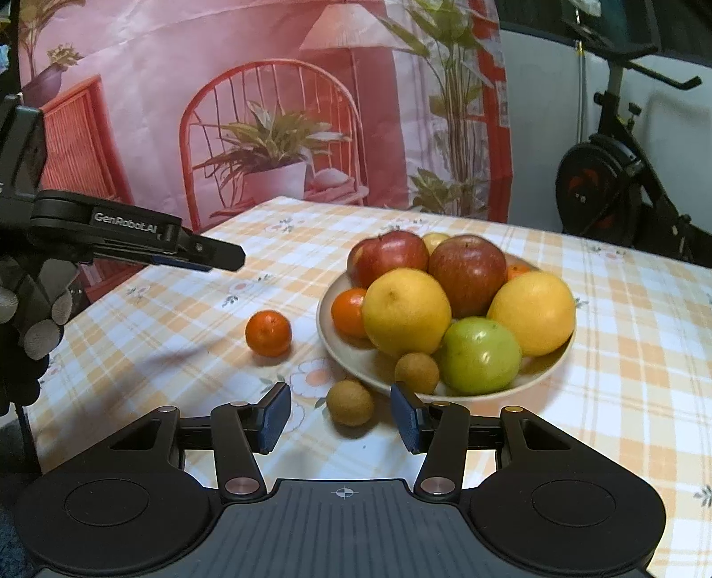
[request] The arm sets a ruler down so it separates the tangerine at (268, 330) from the yellow fruit at (406, 314). Which side of the ruler is the tangerine at (268, 330) on in the image, left or right?
[reply] left
[request] Would the yellow fruit at (406, 314) have to shift right in the image to move horizontally toward the tangerine at (268, 330)?
[reply] no
